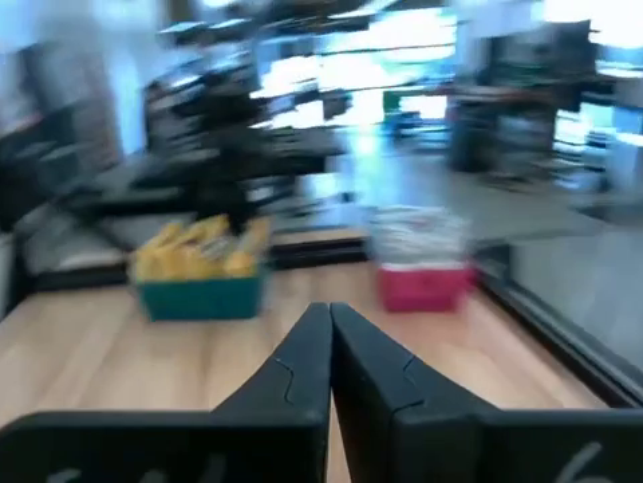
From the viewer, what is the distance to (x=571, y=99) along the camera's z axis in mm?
3927

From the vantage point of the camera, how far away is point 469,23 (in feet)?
13.451

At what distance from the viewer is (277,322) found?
0.591 meters

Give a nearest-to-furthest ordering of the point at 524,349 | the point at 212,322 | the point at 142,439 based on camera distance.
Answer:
the point at 142,439, the point at 524,349, the point at 212,322

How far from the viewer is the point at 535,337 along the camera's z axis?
1.761 ft

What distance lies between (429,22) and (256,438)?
463.9 centimetres

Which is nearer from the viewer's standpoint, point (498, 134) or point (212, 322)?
point (212, 322)

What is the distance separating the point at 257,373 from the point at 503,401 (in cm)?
43.0

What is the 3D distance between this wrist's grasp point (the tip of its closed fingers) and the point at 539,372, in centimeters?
44.9

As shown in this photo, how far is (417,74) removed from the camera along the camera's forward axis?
4269mm

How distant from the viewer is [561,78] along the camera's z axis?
3913 mm

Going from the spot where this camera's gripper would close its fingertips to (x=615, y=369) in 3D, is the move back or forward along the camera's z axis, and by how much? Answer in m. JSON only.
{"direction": "forward", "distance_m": 0.351}

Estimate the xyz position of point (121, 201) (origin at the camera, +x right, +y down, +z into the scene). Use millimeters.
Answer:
(-546, -107, 1146)

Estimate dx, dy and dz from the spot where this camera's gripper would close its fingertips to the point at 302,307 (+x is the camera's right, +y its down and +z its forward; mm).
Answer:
(-32, 77, 520)

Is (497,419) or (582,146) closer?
(497,419)

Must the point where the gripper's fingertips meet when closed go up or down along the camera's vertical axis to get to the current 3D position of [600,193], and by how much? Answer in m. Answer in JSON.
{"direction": "up", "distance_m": 0.404}

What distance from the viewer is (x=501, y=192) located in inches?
149.60

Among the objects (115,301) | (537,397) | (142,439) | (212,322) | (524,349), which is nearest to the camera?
(142,439)

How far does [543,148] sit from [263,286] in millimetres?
4156

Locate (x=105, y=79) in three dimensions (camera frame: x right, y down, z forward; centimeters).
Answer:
(-184.7, -137.6, 357.3)

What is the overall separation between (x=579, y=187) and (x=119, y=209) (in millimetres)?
3857

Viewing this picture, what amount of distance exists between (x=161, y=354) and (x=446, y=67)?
432.6cm

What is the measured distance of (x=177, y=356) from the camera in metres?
0.526

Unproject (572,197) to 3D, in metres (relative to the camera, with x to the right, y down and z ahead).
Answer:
(1.995, -0.347, 3.599)

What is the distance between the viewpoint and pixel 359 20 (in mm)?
3898

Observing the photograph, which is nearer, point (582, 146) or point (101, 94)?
point (101, 94)

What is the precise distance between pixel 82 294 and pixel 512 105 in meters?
4.244
